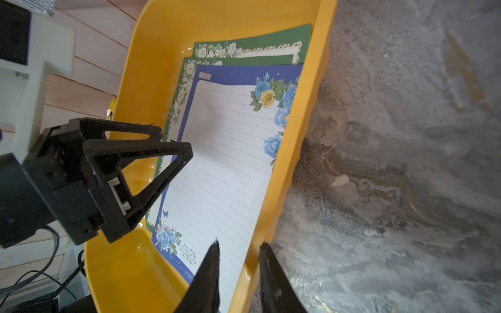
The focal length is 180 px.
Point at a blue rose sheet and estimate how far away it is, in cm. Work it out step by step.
Pixel: (240, 99)
Edge pixels: (188, 283), (250, 66)
Span in pixels = √((250 - 188)² + (283 - 66)²) = 226 px
Actual span ≈ 24.6 cm
Distance from the camera = focal length × actual span / span in pixels = 180 × 24.6 / 226 = 19.6 cm
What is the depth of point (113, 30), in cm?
40.3
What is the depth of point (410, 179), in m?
0.117
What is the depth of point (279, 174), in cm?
9.2
